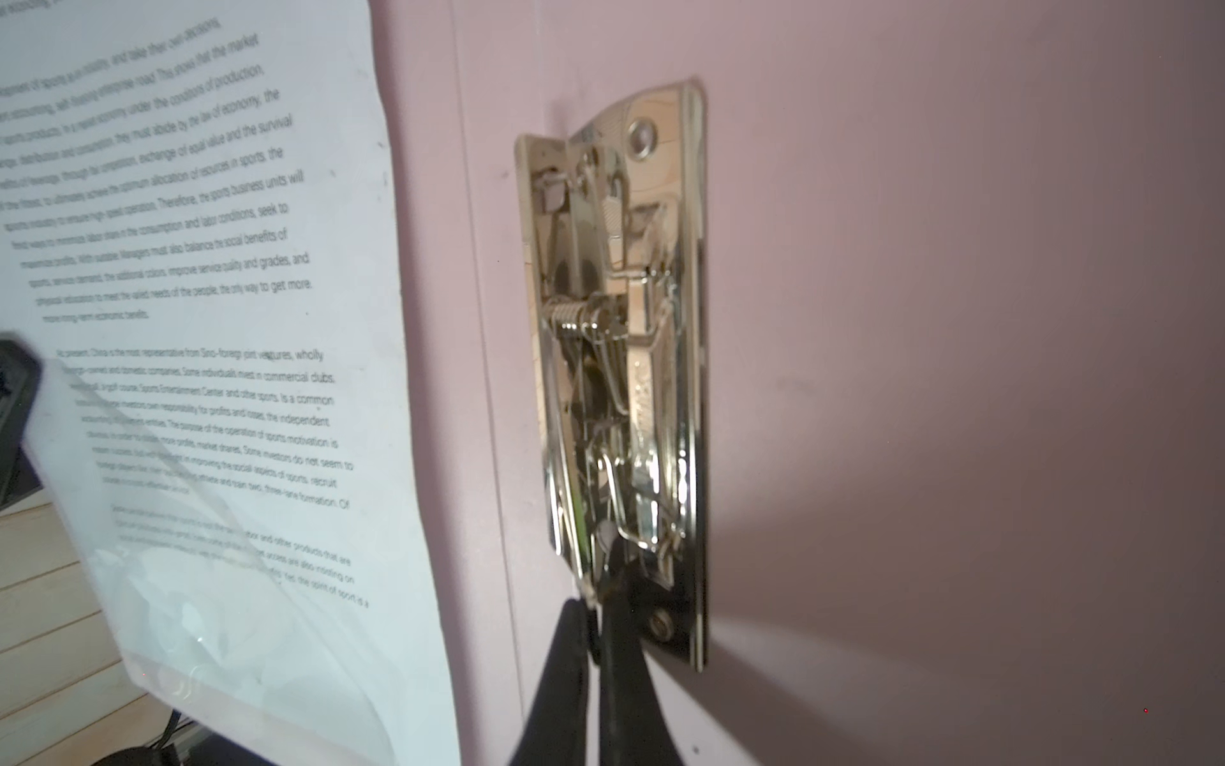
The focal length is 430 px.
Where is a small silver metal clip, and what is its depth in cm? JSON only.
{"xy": [610, 187], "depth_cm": 7.1}
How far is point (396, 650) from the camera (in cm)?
14.2
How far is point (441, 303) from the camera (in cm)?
10.0
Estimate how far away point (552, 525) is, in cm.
9.5
